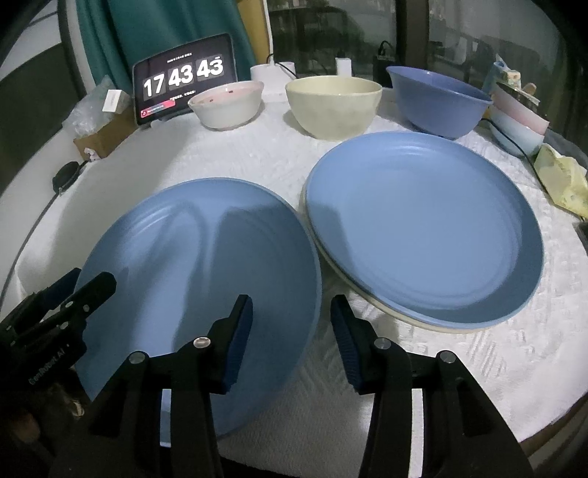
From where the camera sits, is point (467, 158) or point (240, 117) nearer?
point (467, 158)

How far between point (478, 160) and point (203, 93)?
1.320 feet

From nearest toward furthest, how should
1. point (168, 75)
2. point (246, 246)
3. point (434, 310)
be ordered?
point (434, 310) → point (246, 246) → point (168, 75)

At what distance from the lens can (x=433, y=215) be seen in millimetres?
155

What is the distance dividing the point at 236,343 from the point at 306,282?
0.167ft

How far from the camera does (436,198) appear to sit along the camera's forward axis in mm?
164

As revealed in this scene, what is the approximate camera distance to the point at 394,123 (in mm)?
280

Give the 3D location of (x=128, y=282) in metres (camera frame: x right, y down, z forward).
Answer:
(-0.129, 0.034, 0.144)

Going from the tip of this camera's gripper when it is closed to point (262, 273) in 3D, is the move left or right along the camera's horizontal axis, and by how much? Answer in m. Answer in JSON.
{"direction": "left", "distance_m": 0.019}

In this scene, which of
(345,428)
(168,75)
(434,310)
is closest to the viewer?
(345,428)

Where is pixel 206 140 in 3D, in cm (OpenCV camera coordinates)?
(-12.3, -14.4, 29.0)

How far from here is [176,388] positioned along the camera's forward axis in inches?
2.00

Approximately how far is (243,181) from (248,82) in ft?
0.88

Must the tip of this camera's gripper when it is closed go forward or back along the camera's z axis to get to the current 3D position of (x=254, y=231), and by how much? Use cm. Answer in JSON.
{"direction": "forward", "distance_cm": 3.0}

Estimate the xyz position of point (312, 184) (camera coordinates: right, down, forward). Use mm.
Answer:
(15, -38, 154)

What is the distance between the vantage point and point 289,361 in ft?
0.32

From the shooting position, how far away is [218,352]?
0.07 m

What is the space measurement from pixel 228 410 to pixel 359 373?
0.07 m

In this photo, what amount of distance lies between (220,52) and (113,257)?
0.46 m

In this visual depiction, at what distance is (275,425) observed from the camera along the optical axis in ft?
0.28

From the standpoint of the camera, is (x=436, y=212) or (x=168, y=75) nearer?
(x=436, y=212)

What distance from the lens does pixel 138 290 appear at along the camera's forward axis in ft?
0.46

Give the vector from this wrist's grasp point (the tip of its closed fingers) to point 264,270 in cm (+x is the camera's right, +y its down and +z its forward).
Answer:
(-1.8, -1.7, 1.2)

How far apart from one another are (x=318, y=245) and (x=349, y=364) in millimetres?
67

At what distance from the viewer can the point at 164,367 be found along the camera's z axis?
0.211ft

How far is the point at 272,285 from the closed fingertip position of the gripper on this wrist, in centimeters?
1.6
